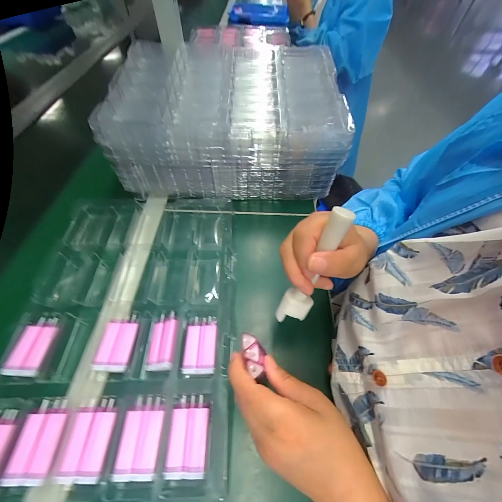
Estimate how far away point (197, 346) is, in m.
0.29
